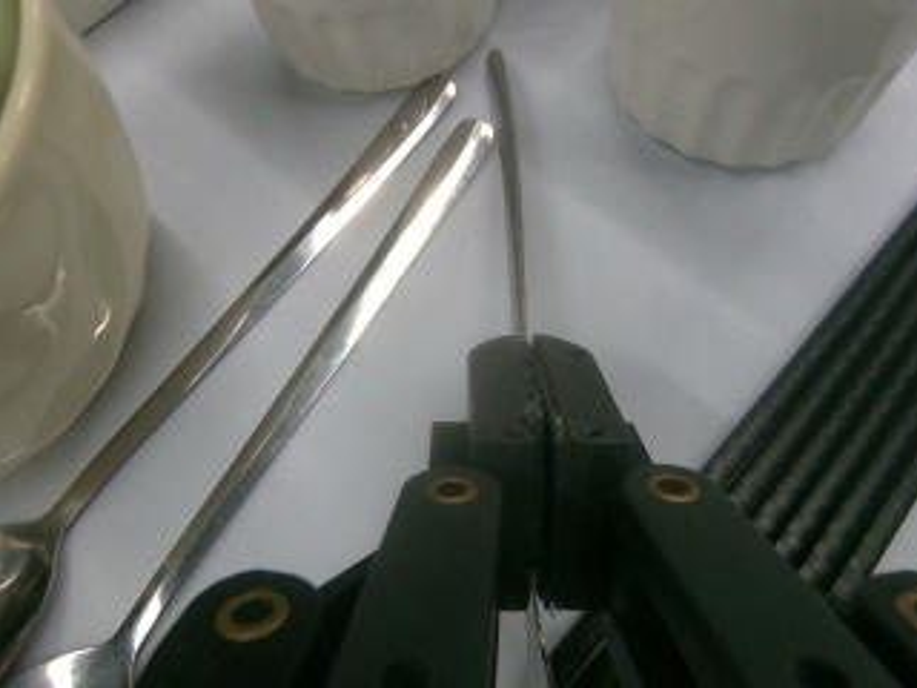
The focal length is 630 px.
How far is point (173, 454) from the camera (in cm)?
12.9
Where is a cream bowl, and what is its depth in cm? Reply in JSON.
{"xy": [1, 196], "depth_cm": 7.8}
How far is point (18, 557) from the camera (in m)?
0.121
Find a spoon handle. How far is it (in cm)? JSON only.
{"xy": [422, 107], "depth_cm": 15.5}
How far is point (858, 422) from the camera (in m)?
0.117
